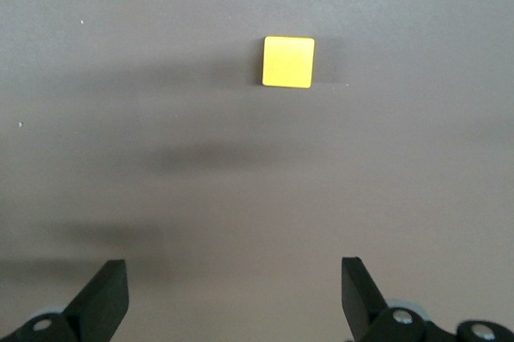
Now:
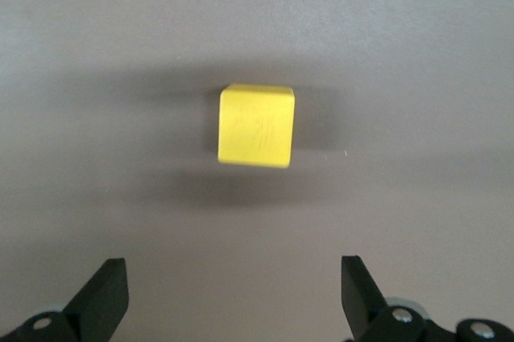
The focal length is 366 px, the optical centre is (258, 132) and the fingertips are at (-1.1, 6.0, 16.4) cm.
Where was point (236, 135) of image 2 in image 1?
[274, 68]
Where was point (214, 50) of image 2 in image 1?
[256, 11]
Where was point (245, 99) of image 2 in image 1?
[281, 43]
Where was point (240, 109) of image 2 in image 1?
[277, 50]
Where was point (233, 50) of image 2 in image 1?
[269, 11]
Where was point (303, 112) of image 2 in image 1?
[317, 55]
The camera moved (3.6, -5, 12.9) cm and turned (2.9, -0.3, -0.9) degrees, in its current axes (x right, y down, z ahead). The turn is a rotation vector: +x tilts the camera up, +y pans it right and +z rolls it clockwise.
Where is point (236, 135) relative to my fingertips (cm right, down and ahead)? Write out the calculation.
In image 1: (274, 68)
Lens distortion: small
Corrected for the turn = (274, 68) rotated by (-2.9, 0.3, 0.9) degrees = (277, 87)
Disparity in y = 87 - 135 = -48 px
Pixels from centre = 87 - 132 = -45 px
Depth = (focal length * move down - pixels from centre * move ahead) / disparity = (366 * (-5) - (-45) * 12.9) / (-48) = (-1830 - (-580.5)) / (-48) = -1249.5 / (-48) = 26.0 cm
Right of the camera = (x - centre x) * depth / focal length = (236 - 258) * 26.0 / 366 = -1.6 cm
Down from the camera = (y - centre y) * depth / focal length = (135 - 132) * 26.0 / 366 = 0.2 cm
From the fingertips = (right, down, depth) - fingertips = (-1.6, 0.2, 26.0) - (-1.1, 6.0, 16.4) = (-0.5, -5.8, 9.6) cm
Between the fingers? no
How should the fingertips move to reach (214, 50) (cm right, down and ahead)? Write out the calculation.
In image 1: (256, 11)
Lens distortion: small
Corrected for the turn = (256, 11) rotated by (-2.9, 0.3, 0.9) degrees = (260, 31)
Disparity in x = 260 - 214 = 46 px
Pixels from centre = 260 - 258 = 2 px
Depth = (focal length * move right - pixels from centre * move ahead) / disparity = (366 * 3.6 - 2 * 12.9) / 46 = (1317.6 - 25.8) / 46 = 1291.8 / 46 = 28.1 cm
Right of the camera = (x - centre x) * depth / focal length = (214 - 258) * 28.1 / 366 = -3.4 cm
Down from the camera = (y - centre y) * depth / focal length = (50 - 132) * 28.1 / 366 = -6.3 cm
From the fingertips = (right, down, depth) - fingertips = (-3.4, -6.3, 28.1) - (-1.1, 6.0, 16.4) = (-2.3, -12.3, 11.7) cm
Between the fingers? no
